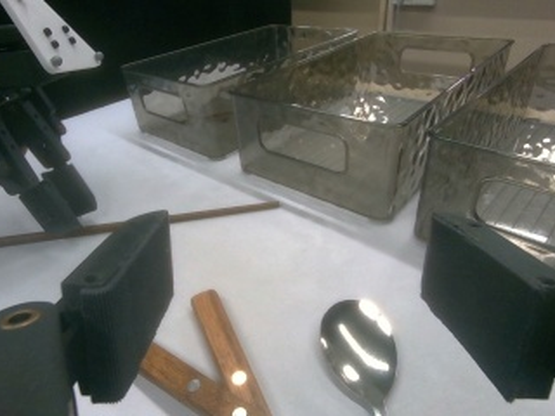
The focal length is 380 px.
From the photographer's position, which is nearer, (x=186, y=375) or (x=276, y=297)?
(x=186, y=375)

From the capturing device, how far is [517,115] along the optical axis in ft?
1.25

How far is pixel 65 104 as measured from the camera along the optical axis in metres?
0.57

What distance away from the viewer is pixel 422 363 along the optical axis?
0.19 metres

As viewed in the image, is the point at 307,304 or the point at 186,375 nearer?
the point at 186,375

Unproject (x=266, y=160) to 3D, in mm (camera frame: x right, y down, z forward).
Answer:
(-10, -41, 324)

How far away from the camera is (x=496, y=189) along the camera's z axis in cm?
29.8

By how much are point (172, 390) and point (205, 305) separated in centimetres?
5.3

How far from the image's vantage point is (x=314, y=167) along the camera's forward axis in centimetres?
29.2

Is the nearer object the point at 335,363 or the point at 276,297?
the point at 335,363

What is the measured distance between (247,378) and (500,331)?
12.7 centimetres

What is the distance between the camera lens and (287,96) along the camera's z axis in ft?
1.24

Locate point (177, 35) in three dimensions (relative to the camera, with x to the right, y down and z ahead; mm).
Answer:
(-184, -318, 685)

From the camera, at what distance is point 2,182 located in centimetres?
23.1

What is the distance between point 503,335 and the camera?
7.5 cm

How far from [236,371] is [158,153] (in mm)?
287

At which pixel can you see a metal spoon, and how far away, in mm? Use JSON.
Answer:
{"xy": [359, 345], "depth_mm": 187}

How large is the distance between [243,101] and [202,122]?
0.07 metres
